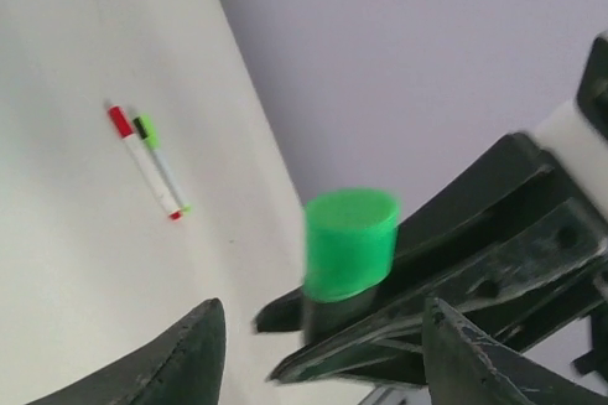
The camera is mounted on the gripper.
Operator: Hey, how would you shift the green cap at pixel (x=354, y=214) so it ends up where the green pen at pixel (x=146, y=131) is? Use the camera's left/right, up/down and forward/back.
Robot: left: 19.1 cm, up: 10.8 cm, forward: 39.0 cm
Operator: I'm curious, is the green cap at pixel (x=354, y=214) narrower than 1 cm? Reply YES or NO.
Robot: NO
